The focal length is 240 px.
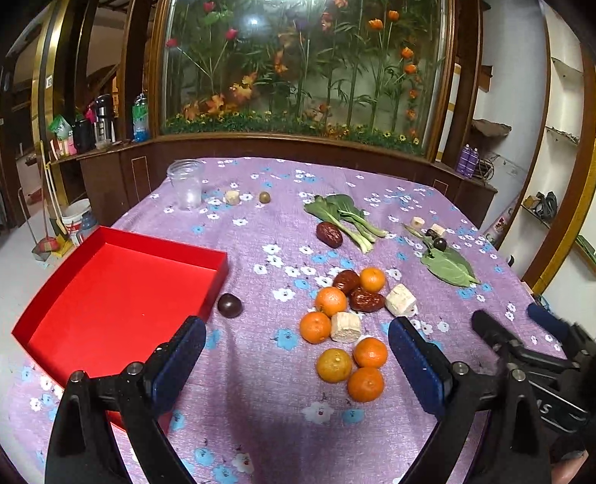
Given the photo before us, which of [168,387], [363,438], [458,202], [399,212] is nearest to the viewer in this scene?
[168,387]

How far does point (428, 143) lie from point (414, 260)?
4.538ft

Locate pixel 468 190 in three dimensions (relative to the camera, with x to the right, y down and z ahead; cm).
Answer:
(117.6, -36.8, 129.1)

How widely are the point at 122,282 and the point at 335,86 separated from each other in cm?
141.8

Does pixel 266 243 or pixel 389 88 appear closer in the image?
pixel 266 243

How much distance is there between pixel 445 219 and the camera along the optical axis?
0.467 m

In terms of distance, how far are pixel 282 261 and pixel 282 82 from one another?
4.112ft

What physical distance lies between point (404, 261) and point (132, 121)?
5.648 feet

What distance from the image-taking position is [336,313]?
9.38 inches

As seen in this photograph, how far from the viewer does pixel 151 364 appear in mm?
64

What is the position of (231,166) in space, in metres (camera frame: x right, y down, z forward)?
(-0.213, -0.242, 0.704)

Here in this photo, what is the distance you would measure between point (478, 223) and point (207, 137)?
6.549 ft

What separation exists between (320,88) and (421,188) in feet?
3.181

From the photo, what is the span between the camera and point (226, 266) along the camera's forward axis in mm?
293

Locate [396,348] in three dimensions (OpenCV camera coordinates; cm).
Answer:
(4.7, 5.0, 9.6)

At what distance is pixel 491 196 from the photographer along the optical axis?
1299mm

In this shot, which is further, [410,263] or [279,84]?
[279,84]

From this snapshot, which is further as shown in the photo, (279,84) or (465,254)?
(279,84)

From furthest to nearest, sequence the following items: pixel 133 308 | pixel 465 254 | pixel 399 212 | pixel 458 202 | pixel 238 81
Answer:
pixel 458 202 → pixel 238 81 → pixel 399 212 → pixel 465 254 → pixel 133 308

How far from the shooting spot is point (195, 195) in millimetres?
437

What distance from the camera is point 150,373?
5.9cm

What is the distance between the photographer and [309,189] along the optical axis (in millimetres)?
562

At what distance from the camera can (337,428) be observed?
6.09 inches
